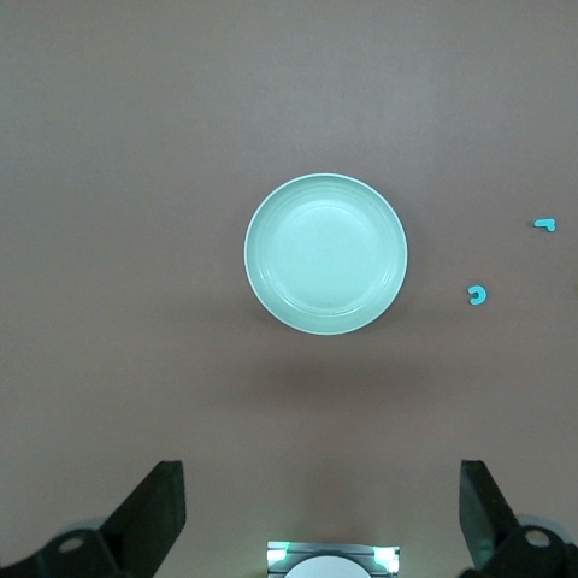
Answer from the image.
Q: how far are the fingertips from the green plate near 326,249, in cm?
43.8 centimeters.

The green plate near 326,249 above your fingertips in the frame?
Yes.

